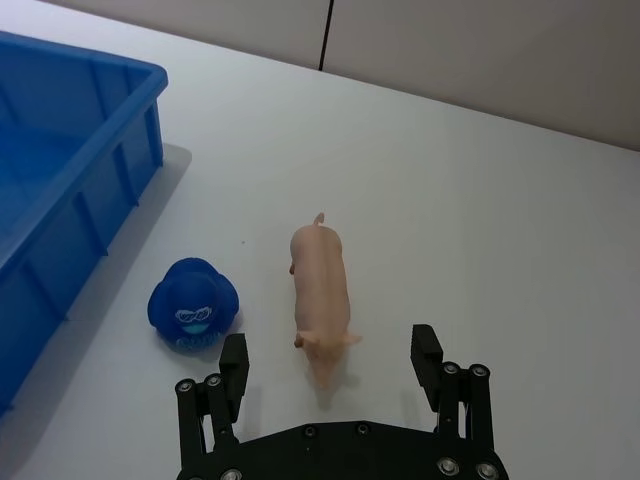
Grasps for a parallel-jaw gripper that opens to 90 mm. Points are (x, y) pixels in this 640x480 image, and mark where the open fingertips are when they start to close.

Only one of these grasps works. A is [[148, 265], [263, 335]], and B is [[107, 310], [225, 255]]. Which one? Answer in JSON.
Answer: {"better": "A", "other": "slips"}

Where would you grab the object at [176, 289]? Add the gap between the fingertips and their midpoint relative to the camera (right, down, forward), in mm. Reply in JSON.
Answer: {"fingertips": [[126, 318], [257, 298]], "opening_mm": 71, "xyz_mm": [-68, 38, 219]}

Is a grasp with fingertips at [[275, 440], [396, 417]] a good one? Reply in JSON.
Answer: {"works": false, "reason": "misses"}

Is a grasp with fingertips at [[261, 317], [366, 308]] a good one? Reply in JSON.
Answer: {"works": true}

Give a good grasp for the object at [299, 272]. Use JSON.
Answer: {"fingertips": [[272, 312], [358, 311]]}

